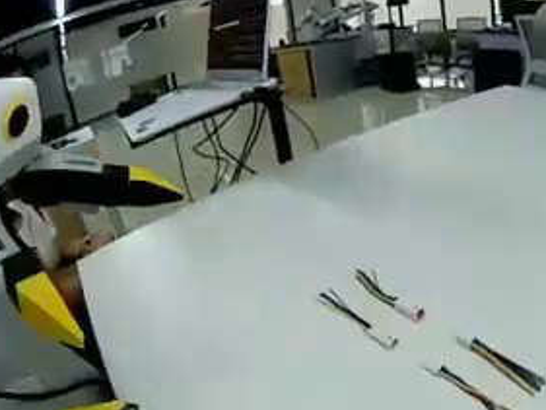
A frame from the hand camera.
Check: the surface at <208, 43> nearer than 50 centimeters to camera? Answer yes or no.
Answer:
no
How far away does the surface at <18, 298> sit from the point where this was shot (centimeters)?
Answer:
18.3 centimeters
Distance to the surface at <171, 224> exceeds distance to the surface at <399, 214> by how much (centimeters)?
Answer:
14.5 centimeters
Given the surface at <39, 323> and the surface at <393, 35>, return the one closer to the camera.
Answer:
the surface at <39, 323>
